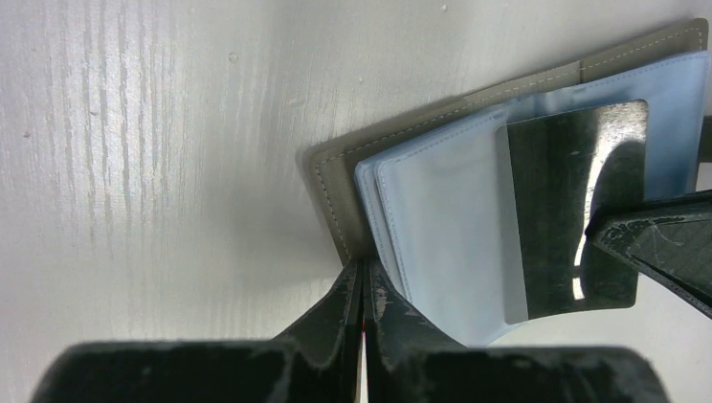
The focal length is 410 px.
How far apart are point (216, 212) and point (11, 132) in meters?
0.06

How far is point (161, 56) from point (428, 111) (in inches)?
3.20

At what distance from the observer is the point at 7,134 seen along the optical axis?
0.362 feet

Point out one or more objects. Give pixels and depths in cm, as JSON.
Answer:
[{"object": "black card", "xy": [559, 193], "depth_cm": 15.4}]

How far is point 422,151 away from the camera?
0.14 metres

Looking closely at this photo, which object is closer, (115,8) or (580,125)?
(115,8)

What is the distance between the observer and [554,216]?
0.518 feet

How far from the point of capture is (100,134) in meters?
0.12

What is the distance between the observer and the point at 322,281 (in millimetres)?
150

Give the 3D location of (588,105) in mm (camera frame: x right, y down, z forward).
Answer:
(84, -35, 147)

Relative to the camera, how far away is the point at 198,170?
0.413 ft

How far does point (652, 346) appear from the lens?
0.717ft

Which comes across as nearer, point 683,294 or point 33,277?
point 33,277

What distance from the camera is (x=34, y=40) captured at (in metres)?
0.10

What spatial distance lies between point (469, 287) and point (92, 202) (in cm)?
13.4

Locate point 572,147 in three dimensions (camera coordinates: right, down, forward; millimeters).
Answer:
(79, -19, 148)

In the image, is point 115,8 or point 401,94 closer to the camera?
point 115,8

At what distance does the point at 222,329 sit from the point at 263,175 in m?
0.06
